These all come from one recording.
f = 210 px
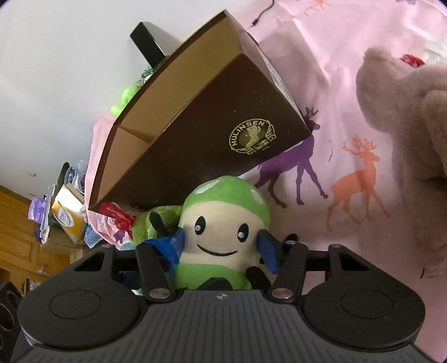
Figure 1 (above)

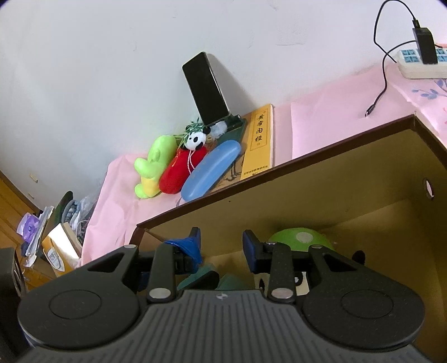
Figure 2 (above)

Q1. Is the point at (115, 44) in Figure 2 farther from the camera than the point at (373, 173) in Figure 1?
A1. Yep

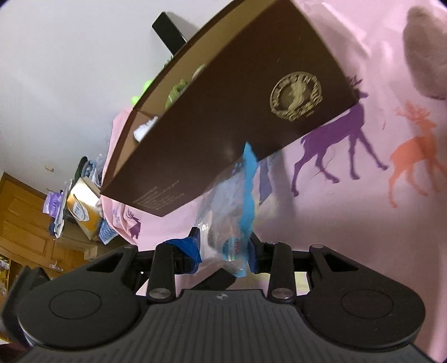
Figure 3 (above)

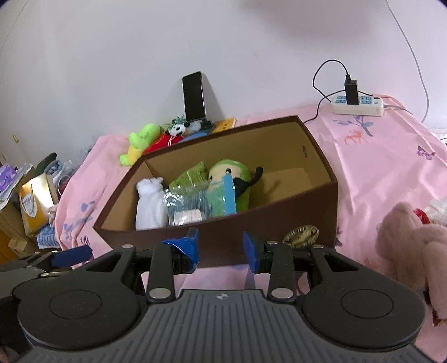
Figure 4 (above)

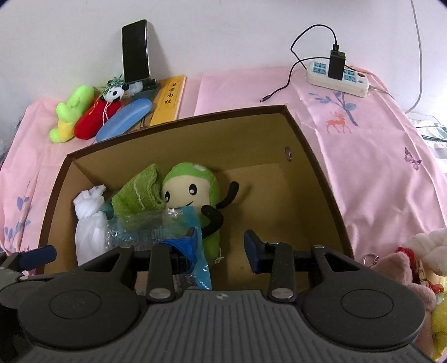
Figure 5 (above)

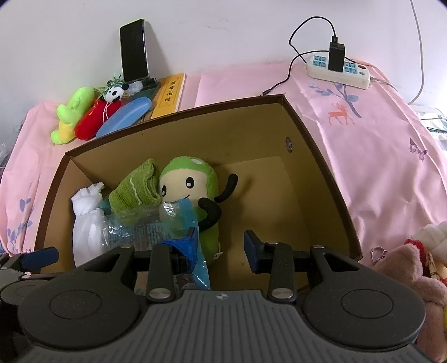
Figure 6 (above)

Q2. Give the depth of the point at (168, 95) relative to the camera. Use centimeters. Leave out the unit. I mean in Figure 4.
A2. 66.3

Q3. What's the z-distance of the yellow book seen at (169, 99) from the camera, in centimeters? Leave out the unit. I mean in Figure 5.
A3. 44.1

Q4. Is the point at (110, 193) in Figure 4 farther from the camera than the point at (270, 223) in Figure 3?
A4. Yep

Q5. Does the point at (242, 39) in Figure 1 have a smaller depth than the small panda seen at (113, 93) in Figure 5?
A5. Yep

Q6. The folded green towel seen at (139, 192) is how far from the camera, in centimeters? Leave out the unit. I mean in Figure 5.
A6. 22.0

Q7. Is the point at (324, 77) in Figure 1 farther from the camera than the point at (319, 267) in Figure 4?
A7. Yep

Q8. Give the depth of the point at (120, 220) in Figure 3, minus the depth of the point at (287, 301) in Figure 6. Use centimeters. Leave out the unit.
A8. 48.2

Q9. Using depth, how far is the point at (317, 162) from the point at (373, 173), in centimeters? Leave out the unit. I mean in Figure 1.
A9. 5.2

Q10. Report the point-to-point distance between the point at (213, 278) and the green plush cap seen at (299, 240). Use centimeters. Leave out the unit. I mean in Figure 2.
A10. 7.8

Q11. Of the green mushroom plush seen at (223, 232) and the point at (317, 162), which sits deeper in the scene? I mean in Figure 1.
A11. point at (317, 162)

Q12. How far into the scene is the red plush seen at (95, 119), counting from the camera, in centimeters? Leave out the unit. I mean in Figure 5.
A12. 41.9

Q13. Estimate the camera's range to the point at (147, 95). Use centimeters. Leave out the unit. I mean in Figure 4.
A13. 67.1

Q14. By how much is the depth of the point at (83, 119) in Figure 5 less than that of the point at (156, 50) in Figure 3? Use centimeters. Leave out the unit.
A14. 15.7

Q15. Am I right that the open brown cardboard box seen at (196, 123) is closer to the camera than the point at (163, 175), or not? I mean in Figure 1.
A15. Yep

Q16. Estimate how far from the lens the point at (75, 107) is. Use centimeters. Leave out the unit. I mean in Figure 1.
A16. 70.9

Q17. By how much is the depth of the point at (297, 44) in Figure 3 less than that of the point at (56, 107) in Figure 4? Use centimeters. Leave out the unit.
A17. 64.2

